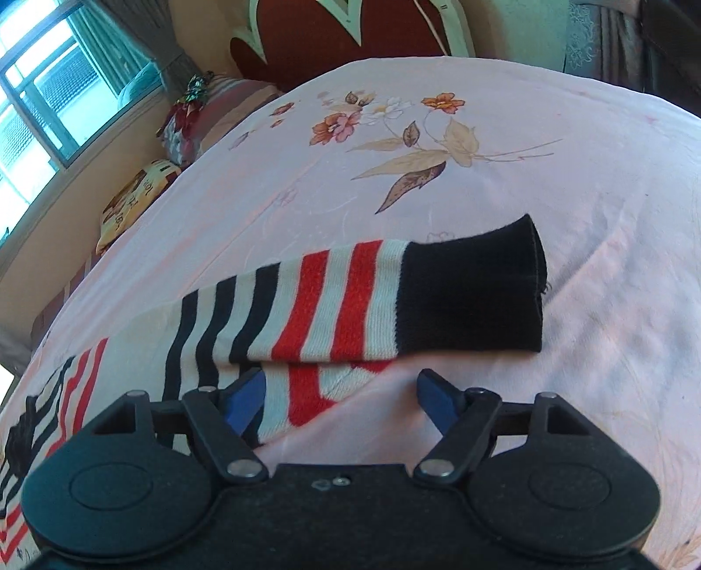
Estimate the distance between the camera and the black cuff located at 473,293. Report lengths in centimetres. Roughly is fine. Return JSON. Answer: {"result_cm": 14}
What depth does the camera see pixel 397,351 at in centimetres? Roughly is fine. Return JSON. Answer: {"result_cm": 15}
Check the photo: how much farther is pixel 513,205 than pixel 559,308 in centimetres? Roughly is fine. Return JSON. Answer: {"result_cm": 4}
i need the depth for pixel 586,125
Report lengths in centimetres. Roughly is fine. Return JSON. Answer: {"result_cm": 18}
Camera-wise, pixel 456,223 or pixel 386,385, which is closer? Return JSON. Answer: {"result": "pixel 386,385"}
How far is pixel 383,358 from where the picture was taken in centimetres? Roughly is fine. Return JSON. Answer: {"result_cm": 15}
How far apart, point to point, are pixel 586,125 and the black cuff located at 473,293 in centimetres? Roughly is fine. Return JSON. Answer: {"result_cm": 20}
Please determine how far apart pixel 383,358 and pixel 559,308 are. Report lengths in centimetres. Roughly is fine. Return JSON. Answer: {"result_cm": 9}
